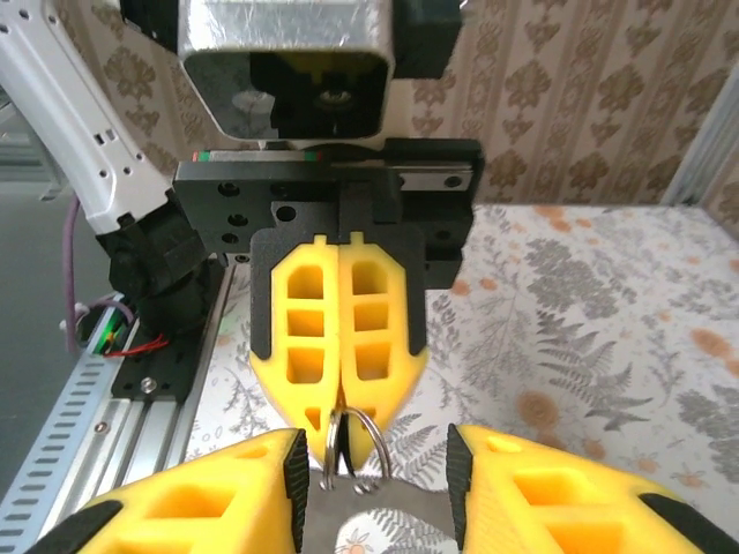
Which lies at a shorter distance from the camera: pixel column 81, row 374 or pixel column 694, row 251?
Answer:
It looks like pixel column 81, row 374 is nearer.
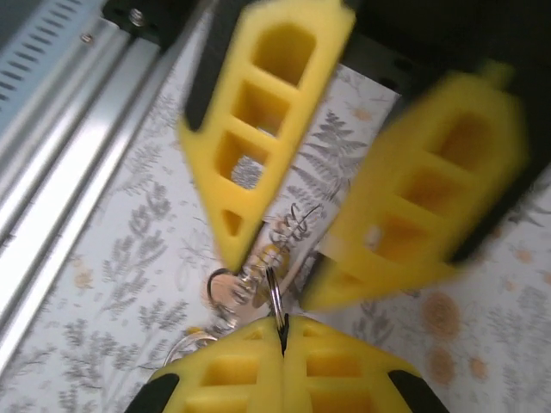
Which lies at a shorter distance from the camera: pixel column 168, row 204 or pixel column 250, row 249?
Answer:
It looks like pixel column 250, row 249 is nearer.
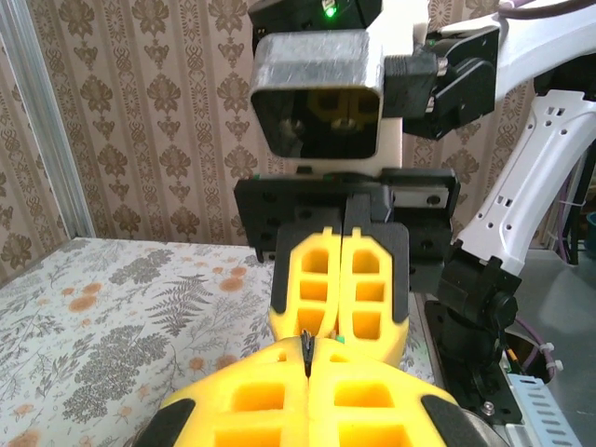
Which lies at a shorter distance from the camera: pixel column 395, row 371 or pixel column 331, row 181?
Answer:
It looks like pixel column 395, row 371 is nearer.
